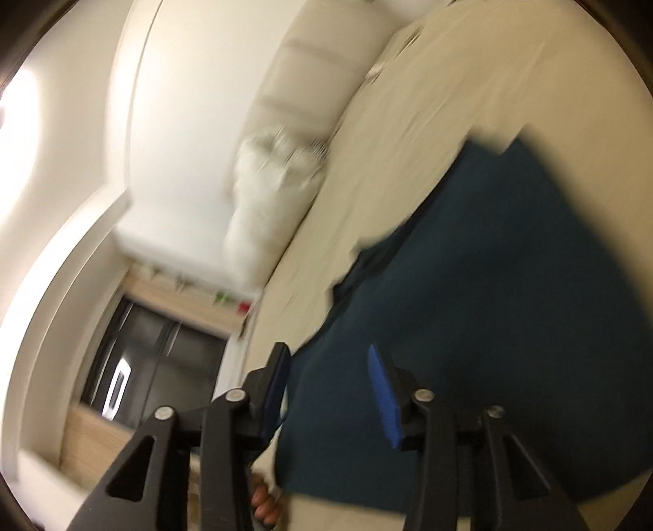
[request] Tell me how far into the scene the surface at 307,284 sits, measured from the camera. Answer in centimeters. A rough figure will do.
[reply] About 64 centimeters
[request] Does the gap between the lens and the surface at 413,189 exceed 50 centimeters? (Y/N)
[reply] N
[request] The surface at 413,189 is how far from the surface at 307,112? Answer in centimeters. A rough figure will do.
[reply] About 146 centimeters
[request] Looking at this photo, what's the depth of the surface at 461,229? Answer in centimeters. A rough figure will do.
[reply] About 15 centimeters
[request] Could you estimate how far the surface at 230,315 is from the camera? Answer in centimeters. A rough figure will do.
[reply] About 287 centimeters
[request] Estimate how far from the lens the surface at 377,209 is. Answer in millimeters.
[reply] About 376 millimeters
